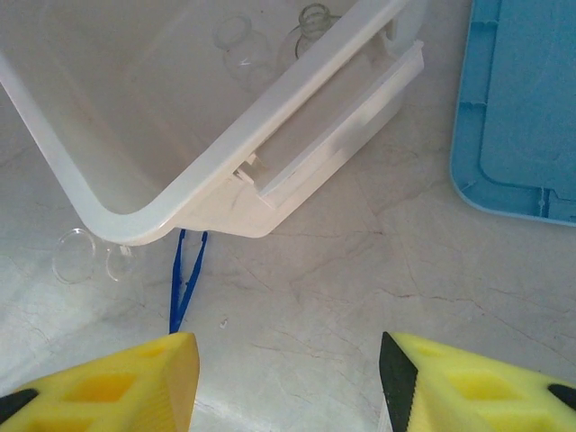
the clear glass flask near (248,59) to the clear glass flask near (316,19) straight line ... 134 mm
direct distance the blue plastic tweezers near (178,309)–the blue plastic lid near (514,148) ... 317 mm
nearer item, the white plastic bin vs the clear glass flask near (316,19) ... The clear glass flask
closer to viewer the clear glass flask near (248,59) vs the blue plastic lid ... The blue plastic lid
